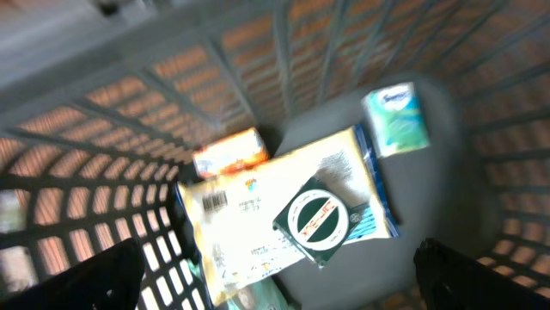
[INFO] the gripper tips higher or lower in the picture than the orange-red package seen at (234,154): Lower
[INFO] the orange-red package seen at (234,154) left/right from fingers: Left: 1.7 in
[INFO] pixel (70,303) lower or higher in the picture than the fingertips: Lower
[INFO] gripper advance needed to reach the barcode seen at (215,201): 6.7 in
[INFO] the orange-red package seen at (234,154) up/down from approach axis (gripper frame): Down: 2.0 in
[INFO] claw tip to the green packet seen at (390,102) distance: 10.4 in
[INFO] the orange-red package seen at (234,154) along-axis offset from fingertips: 7.3 in
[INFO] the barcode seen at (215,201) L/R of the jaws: Left
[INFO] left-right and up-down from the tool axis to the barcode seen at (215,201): Left: 2.5 in, down: 3.9 in
